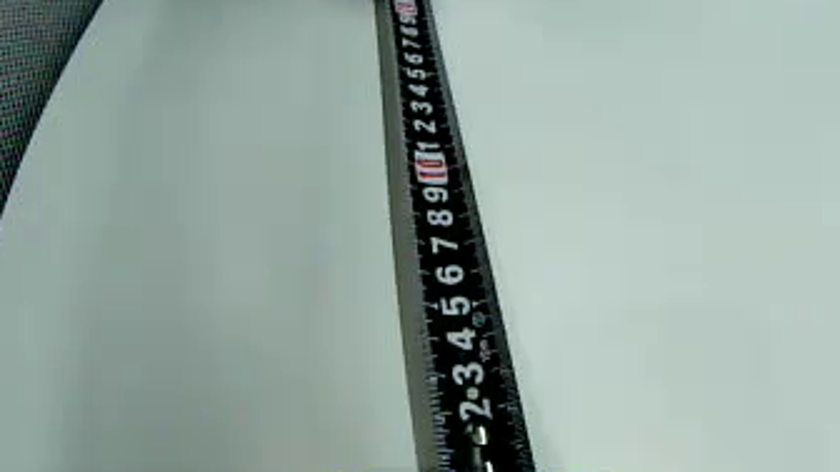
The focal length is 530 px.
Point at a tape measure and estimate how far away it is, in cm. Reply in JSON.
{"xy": [443, 265], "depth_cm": 15.2}
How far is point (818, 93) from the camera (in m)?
0.23
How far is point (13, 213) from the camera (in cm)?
16.1
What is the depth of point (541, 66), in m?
0.22
